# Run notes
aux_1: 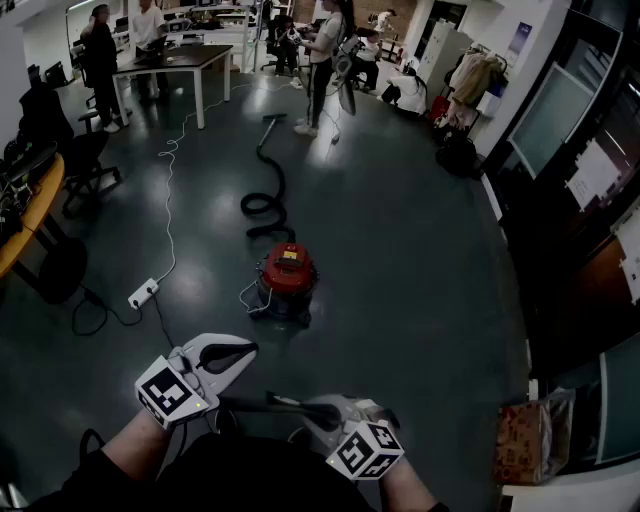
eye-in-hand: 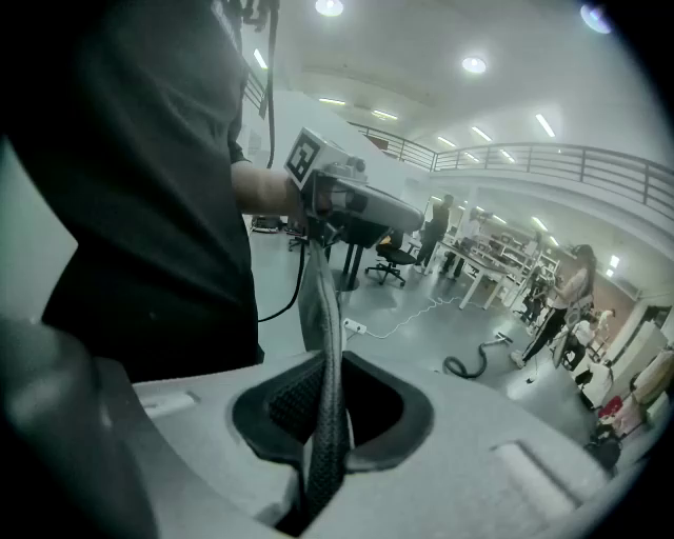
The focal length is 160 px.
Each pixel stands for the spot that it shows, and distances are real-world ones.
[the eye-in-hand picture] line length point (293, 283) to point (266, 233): 2.21 m
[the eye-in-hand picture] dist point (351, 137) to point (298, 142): 4.07 m
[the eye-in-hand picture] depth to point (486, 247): 3.24 m
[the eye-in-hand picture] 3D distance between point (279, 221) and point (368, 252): 2.26 m
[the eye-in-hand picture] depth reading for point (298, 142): 0.17 m
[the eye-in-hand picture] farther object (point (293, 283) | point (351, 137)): Point (351, 137)
